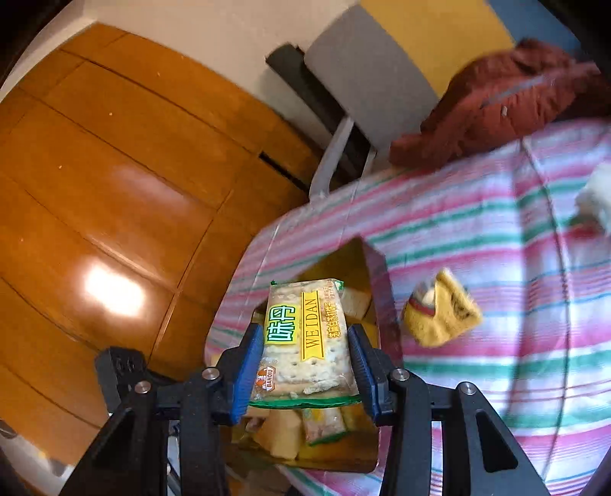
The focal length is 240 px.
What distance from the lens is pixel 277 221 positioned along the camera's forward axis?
30.46 inches

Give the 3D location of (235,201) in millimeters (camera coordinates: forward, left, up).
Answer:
(1033, 320, 306)

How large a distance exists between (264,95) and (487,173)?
1361 millimetres

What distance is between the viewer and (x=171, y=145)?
2.780ft

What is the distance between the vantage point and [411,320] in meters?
0.194

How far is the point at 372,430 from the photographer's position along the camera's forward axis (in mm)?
197

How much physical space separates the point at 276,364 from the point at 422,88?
894 mm

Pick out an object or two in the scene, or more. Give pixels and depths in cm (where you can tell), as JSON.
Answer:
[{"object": "green-edged cracker pack", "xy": [306, 336], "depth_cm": 11.2}, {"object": "red-brown jacket", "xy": [497, 99]}]

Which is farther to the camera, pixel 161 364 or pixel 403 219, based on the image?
pixel 161 364

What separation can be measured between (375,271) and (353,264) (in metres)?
0.090

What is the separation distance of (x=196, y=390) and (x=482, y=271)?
25.4 cm

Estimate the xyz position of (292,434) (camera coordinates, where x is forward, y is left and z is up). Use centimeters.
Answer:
(24.9, 1.5, -21.7)

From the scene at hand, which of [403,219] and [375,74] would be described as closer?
[403,219]

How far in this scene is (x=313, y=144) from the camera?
4.376 ft

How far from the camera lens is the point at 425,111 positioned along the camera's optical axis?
0.618 meters

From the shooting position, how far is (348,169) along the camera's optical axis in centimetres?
119.3

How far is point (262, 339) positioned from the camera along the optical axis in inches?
4.34

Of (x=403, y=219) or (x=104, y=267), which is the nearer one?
(x=403, y=219)
